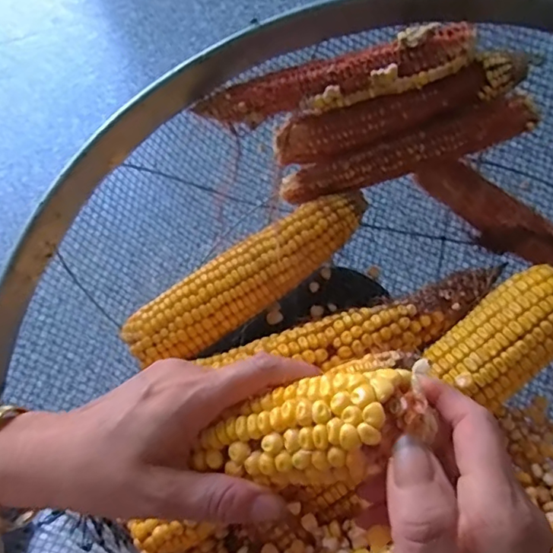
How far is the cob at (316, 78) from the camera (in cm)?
34.3
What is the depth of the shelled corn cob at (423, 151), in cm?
36.2
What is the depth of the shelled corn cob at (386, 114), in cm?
35.1
